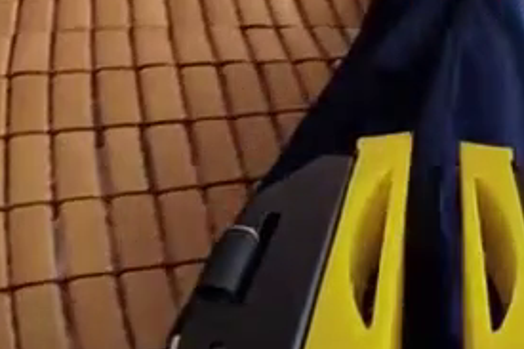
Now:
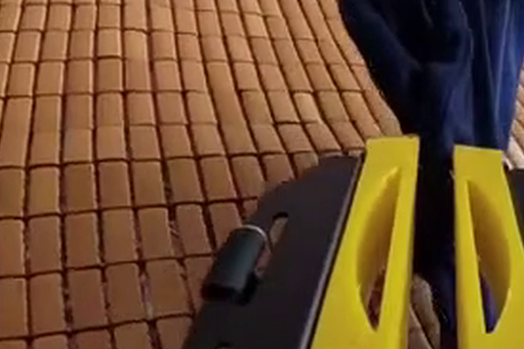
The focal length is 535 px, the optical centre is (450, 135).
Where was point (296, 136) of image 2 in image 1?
[267, 42]
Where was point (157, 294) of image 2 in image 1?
[72, 246]
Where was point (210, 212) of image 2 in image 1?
[149, 136]
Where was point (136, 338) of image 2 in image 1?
[41, 307]
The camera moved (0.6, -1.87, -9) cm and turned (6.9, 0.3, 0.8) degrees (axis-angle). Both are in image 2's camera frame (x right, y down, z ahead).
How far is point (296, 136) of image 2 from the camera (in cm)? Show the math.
Same point in image 1: (267, 42)
Lens distortion: too large to triangulate
Depth by eye ≈ 42.1 cm
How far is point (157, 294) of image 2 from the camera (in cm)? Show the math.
Same point in image 1: (72, 246)
Lens distortion: too large to triangulate
Depth by eye ≈ 27.9 cm
